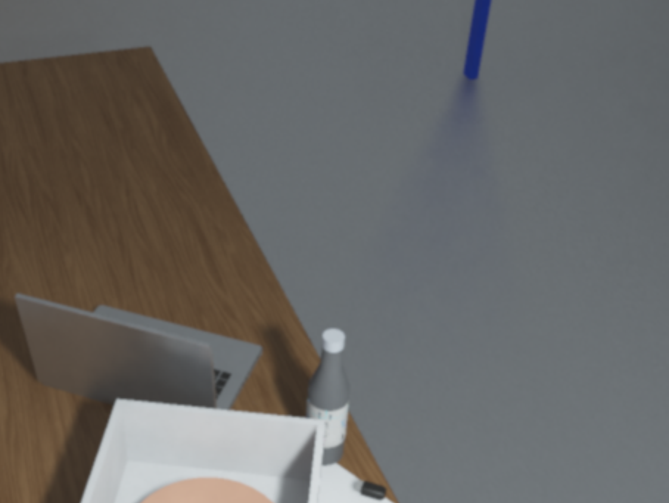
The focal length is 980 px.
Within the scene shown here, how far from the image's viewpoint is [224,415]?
136.0 centimetres

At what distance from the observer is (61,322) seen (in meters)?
1.425

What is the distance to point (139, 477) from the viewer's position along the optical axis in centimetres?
140.5

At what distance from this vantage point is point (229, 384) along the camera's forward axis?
156.9cm

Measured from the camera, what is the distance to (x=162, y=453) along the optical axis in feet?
4.642

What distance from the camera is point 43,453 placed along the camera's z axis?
1.433 m

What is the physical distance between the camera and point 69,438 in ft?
4.794

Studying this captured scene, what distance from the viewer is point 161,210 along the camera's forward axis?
1995 mm
